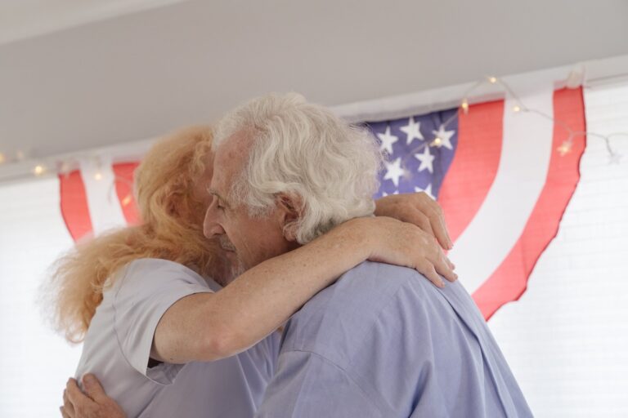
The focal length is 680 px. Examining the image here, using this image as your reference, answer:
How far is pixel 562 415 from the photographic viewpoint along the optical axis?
2.19 m

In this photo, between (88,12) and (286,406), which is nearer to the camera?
(286,406)

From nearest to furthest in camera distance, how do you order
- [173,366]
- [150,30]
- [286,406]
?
[286,406] → [173,366] → [150,30]

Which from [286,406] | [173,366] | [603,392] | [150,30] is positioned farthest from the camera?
[150,30]

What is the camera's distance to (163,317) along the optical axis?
112 centimetres

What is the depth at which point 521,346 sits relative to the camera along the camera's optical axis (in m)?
2.25

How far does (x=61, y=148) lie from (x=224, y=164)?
6.75 feet

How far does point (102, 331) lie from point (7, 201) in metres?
2.04

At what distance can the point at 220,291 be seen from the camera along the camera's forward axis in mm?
1084

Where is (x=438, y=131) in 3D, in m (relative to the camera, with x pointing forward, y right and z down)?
(2.38, 0.44, -0.27)

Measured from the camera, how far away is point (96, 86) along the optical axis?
9.83 feet

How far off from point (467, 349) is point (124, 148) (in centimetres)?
211

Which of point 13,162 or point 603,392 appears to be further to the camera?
point 13,162

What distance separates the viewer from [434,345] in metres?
0.99

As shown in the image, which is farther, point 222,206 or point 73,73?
point 73,73

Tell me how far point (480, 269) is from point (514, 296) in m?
0.14

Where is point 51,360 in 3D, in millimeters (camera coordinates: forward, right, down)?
(2959, -1143, 662)

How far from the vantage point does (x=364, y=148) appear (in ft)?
4.04

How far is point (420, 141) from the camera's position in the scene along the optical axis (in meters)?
2.40

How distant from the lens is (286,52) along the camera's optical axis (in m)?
2.68

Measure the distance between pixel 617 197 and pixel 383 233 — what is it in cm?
137

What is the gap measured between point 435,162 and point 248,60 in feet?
2.96

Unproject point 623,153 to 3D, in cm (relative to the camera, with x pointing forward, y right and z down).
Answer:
(220, 100, -18)
